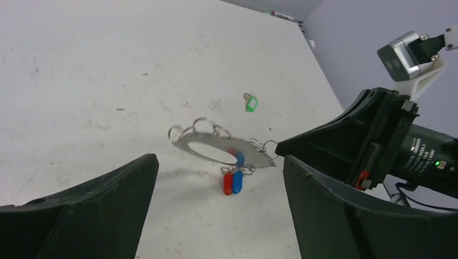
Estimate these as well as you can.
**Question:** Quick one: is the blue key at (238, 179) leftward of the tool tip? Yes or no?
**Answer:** No

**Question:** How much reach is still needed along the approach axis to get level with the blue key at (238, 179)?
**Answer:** 12.0 centimetres

